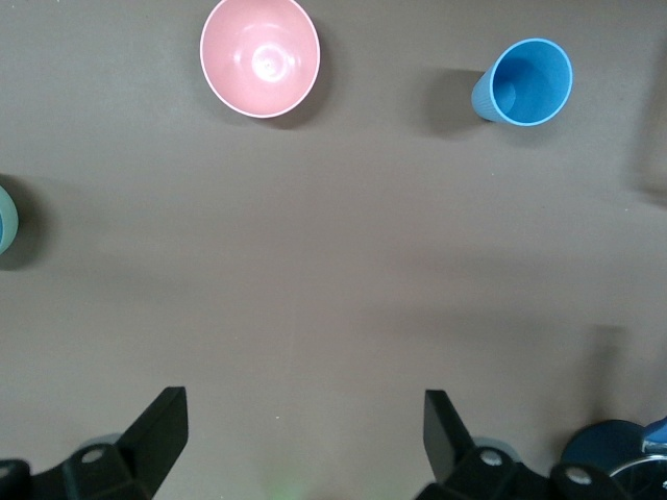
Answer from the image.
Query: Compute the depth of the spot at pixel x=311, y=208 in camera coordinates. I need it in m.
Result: 0.541 metres.
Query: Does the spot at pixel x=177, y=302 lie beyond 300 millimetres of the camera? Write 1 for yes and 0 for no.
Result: 1
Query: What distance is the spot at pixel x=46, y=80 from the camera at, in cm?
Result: 51.0 centimetres.
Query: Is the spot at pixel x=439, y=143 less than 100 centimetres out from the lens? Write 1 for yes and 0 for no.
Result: 1
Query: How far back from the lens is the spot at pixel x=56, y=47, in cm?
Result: 50.0 centimetres.
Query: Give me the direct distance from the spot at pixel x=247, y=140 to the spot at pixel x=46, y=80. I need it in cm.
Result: 26.6 centimetres.
